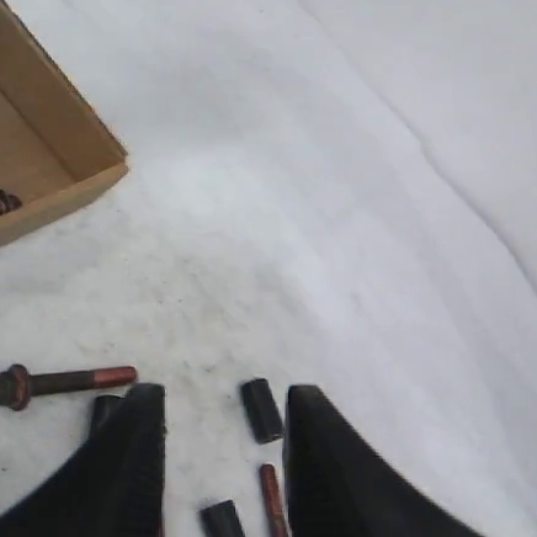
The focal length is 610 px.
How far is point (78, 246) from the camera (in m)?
0.344
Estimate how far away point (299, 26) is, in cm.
73.7
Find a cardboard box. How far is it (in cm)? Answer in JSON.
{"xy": [6, 221], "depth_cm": 27.3}
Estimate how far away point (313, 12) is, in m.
0.761
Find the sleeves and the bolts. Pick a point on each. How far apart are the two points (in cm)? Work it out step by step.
Sleeves: pixel (259, 410), depth ≈ 34.5 cm
Bolts: pixel (63, 382), depth ≈ 28.2 cm
Offset across the image ≈ 9.9 cm
Depth offset = 34.5 − 28.2 = 6.3 cm
Total distance = √(offset across the image² + depth offset²) = √(9.9² + 6.3²) = 11.7 cm
